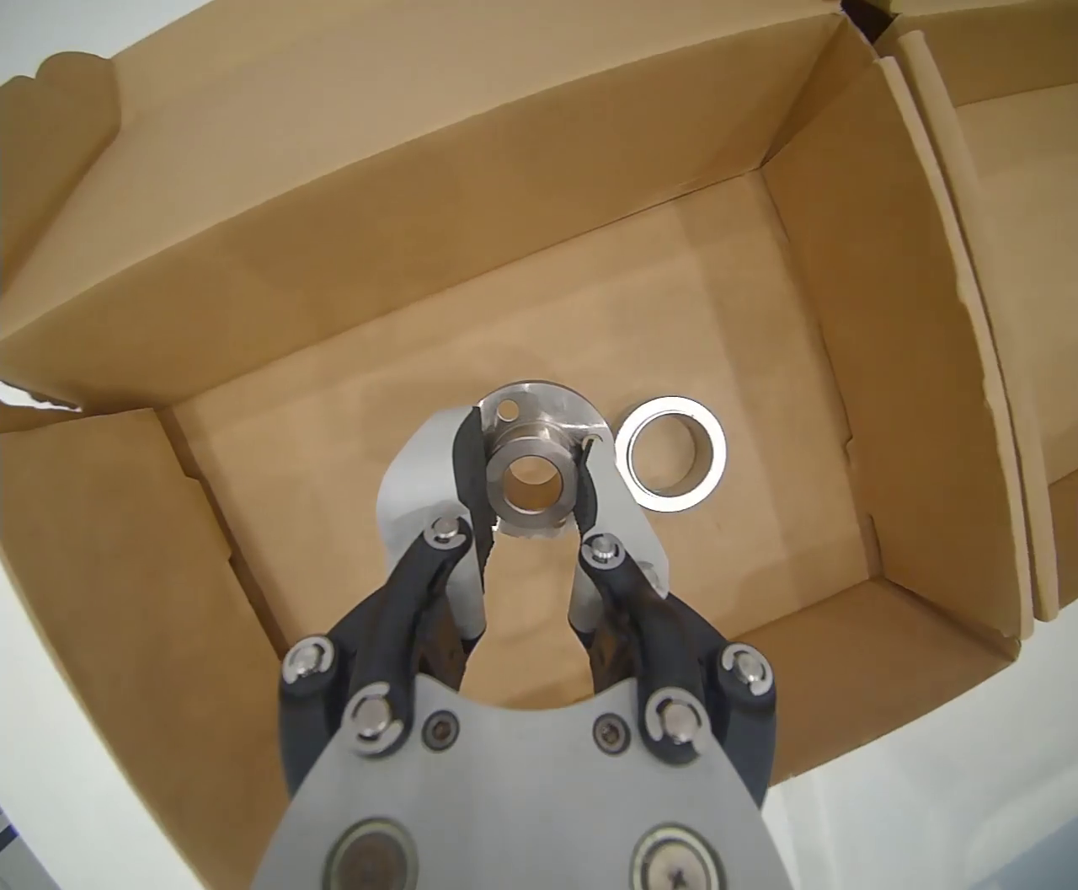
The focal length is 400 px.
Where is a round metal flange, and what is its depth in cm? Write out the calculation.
Pixel: (705, 427)
Edge pixels: (645, 402), (699, 502)
Span in the image = sqrt((699 - 645)^2 + (502 - 402)^2) = 114 px
True span: about 4.9 cm
Distance = focal length * true span / span in the image = 400 * 4.9 / 114 = 17.2 cm
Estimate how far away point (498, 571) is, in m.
0.18
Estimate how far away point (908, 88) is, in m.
0.11
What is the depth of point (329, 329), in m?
0.17
